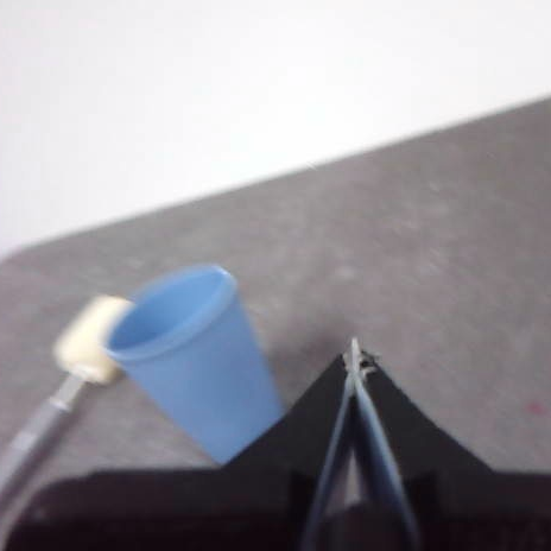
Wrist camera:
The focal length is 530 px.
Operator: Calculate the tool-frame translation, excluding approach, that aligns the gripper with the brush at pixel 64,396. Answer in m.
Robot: To line the gripper up with the brush at pixel 64,396 in its own frame, it should move 0.245 metres to the left and 0.198 metres down.
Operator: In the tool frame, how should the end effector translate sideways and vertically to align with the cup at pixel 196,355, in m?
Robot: To center the cup at pixel 196,355 on the tool axis, the gripper moves 0.086 metres to the left and 0.082 metres down.
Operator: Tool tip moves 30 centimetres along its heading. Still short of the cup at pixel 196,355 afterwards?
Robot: no
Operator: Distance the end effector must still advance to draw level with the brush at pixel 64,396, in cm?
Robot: Measured along the approach axis, the fingertips are short of the brush at pixel 64,396 by 27.2 centimetres.
